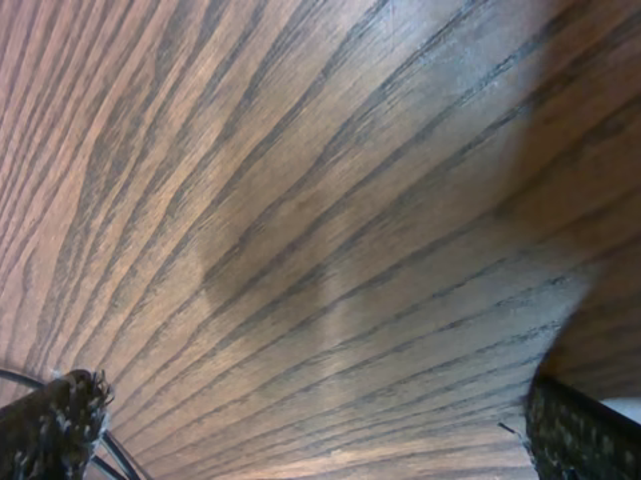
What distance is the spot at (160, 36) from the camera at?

approximately 9.7 centimetres

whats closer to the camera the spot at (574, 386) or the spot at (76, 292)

the spot at (574, 386)

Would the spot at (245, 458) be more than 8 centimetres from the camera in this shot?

yes

